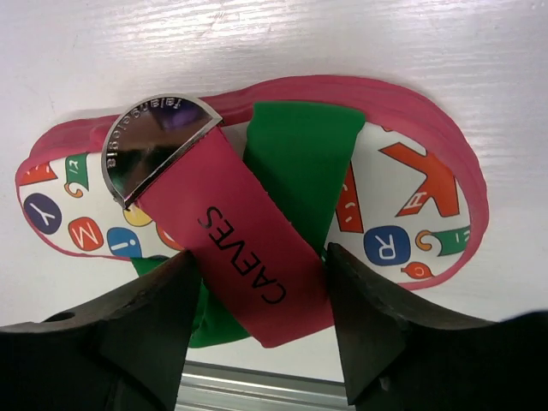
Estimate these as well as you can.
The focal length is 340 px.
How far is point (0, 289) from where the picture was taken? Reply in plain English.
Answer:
Point (0, 289) sits 30.4 cm from the camera.
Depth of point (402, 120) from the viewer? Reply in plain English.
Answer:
As far as I can tell, point (402, 120) is 13.9 cm from the camera.
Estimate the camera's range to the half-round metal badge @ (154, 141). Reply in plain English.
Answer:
The half-round metal badge @ (154, 141) is at a depth of 12.4 cm.
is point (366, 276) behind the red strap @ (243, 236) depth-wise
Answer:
no
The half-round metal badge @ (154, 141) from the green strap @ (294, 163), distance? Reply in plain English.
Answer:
The Euclidean distance from the half-round metal badge @ (154, 141) to the green strap @ (294, 163) measures 5.3 cm.
